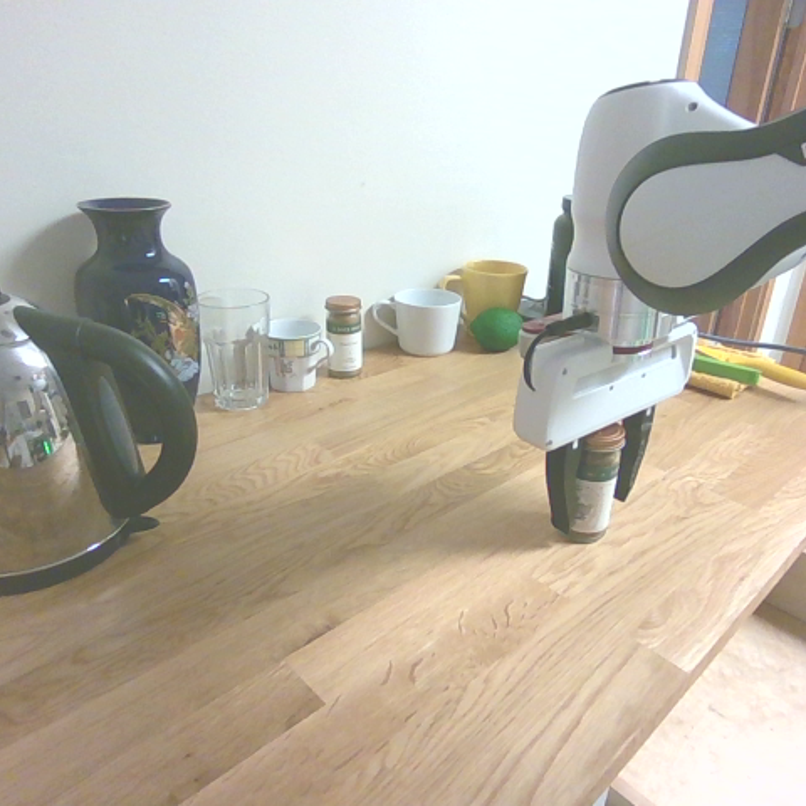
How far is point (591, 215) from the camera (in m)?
0.472
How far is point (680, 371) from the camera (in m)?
0.586
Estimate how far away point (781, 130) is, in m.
0.316
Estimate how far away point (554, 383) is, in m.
0.476
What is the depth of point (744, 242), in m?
0.335
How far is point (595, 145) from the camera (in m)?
0.457
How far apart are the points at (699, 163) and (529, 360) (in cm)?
17.8
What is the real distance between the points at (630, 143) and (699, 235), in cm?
13.3
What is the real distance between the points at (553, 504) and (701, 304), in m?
0.254
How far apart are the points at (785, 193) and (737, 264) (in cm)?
3.9
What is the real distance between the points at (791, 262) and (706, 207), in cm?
10.2
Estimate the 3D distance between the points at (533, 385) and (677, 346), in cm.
16.9
